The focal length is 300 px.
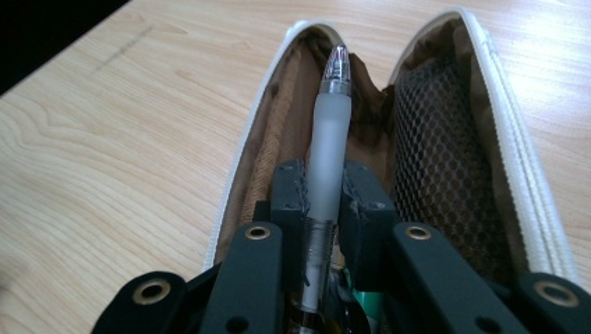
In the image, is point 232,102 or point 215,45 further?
point 215,45

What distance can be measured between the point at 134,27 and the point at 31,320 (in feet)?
1.022

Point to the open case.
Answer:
[448, 155]

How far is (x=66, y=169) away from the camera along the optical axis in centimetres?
25.0

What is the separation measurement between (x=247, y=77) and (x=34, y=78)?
0.245 metres

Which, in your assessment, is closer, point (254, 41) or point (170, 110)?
point (170, 110)

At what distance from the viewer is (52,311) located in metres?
0.188

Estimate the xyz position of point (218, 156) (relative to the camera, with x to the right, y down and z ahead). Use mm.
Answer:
(-59, -9, 235)

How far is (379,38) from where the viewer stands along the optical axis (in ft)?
0.928

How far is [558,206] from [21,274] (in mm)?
347

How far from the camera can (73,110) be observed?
289mm

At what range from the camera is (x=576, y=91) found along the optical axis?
0.221 m

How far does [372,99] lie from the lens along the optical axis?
0.194 metres

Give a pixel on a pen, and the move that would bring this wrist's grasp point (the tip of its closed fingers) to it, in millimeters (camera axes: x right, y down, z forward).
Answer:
(328, 159), offset (2, -11, -17)

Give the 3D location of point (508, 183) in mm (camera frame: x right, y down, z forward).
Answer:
(55, 4, 77)

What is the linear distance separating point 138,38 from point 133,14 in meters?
0.057

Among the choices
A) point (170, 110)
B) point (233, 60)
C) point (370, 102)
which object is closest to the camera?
point (370, 102)

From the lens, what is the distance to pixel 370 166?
20.2cm

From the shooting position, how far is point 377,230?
0.076m
